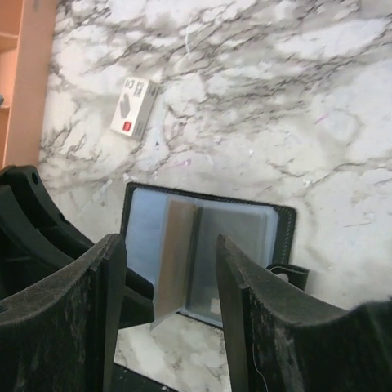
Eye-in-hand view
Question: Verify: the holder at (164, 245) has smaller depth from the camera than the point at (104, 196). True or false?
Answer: true

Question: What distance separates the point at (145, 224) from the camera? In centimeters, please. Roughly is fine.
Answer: 31 centimeters

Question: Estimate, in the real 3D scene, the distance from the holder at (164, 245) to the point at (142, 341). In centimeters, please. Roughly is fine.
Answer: 11 centimeters

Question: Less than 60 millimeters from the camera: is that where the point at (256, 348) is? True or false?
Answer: false

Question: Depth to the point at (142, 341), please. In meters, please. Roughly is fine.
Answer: 0.32 meters

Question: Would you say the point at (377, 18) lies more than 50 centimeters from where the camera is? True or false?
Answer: false

